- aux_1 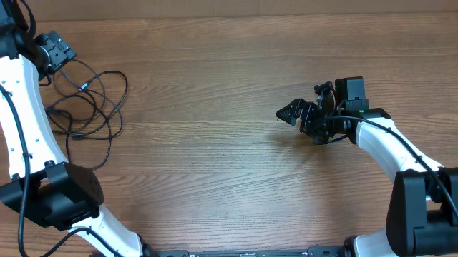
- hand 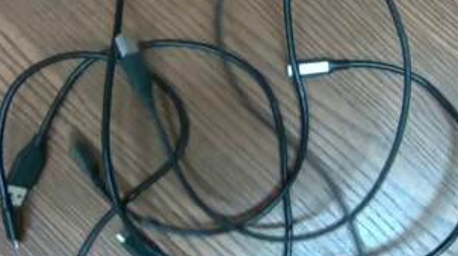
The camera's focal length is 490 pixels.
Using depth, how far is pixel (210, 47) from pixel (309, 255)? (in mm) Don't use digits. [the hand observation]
one hundred fifty-nine millimetres
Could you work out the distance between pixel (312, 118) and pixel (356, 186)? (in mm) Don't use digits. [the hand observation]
fifty-seven millimetres
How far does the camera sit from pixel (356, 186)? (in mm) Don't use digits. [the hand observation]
three hundred thirty-six millimetres
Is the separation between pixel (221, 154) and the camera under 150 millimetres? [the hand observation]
no
